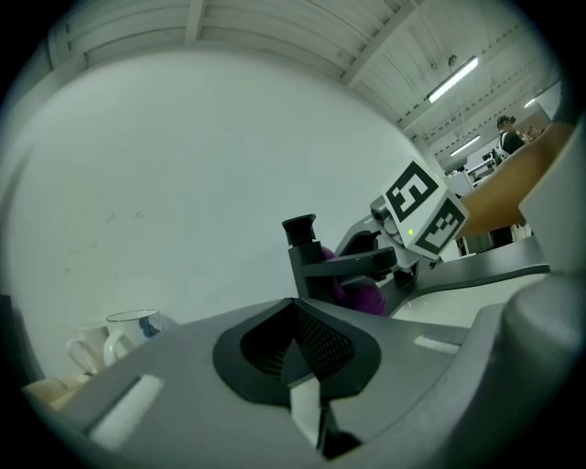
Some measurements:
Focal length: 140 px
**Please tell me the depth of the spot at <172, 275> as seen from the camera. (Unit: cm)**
About 16.6 cm.

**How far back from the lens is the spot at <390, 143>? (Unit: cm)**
About 91.7 cm.

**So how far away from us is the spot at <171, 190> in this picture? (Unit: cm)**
About 19.6 cm.

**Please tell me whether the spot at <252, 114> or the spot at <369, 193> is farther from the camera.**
The spot at <369, 193>.

